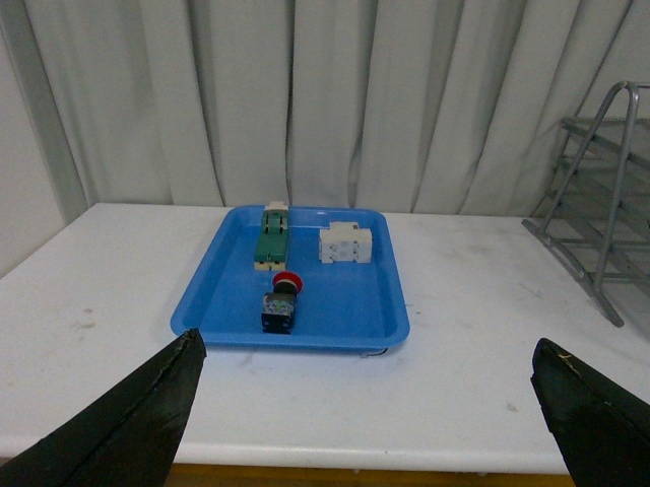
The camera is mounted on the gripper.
Moving straight along its axis, the tool tip reaches the level of the blue tray at (391, 314) after 29.7 cm.
Compared with the fingertips, the blue tray at (391, 314) sits off to the side by 7.0 cm to the right.
